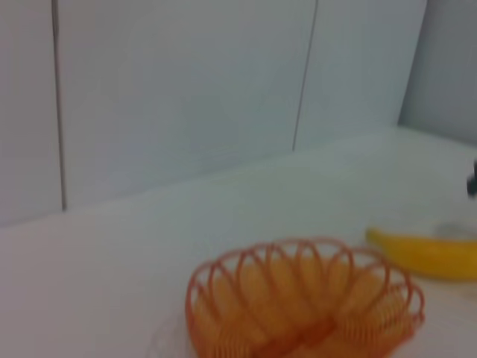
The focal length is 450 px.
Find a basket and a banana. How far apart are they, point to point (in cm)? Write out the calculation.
Basket: pixel (297, 306), depth ≈ 33.8 cm
Banana: pixel (431, 257), depth ≈ 41.4 cm
Offset in the image plane ≈ 13.4 cm
Depth offset = 41.4 - 33.8 = 7.6 cm
Straight-line distance = √(offset in the image plane² + depth offset²) = √(13.4² + 7.6²) = 15.4 cm
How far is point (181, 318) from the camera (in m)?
0.34
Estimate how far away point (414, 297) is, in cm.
38.5
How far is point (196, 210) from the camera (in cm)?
50.2
